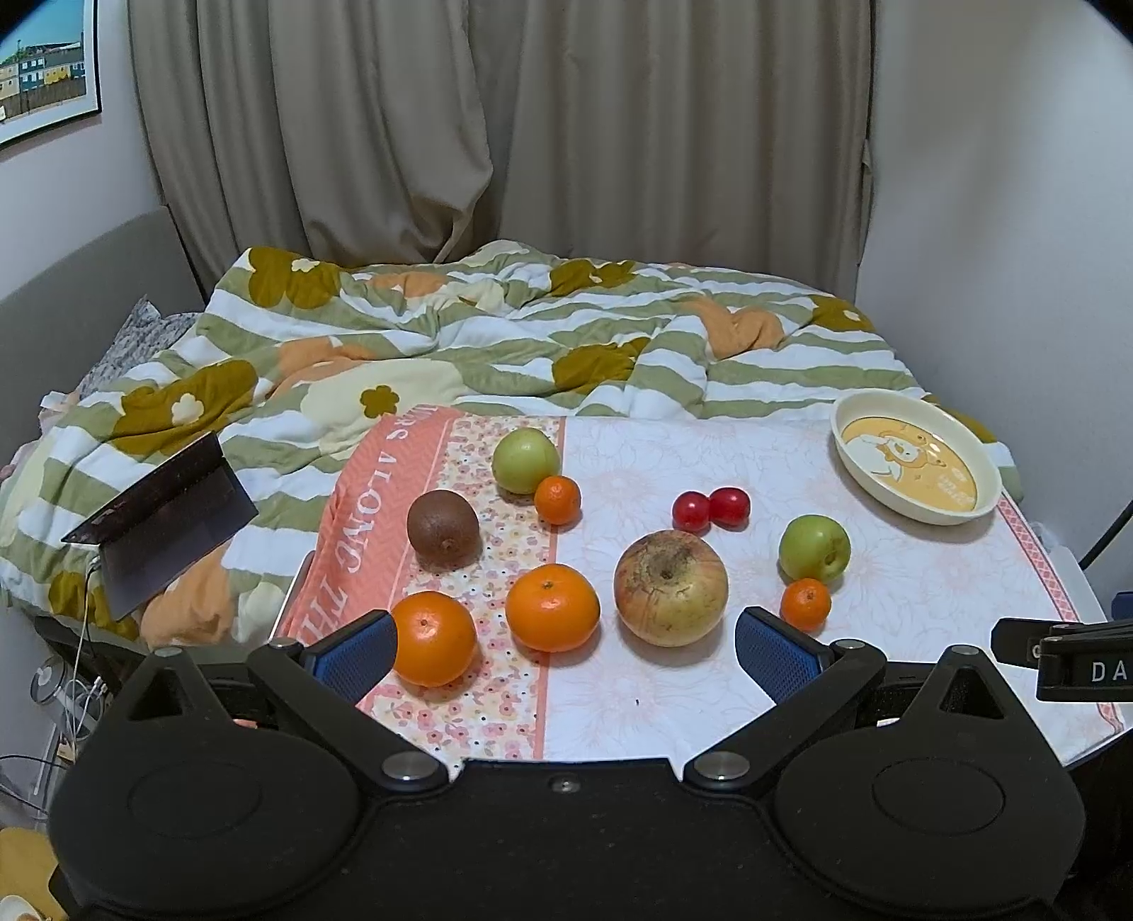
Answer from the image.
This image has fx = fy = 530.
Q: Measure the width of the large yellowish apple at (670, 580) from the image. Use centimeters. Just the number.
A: 6.8
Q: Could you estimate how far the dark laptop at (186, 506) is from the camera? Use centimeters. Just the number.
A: 69.8
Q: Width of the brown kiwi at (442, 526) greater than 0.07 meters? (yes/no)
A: no
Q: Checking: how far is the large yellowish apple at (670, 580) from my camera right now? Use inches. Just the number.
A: 12.0
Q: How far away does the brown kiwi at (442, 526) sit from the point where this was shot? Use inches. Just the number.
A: 14.2
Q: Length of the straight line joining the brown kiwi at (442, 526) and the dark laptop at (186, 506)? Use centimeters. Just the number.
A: 62.9
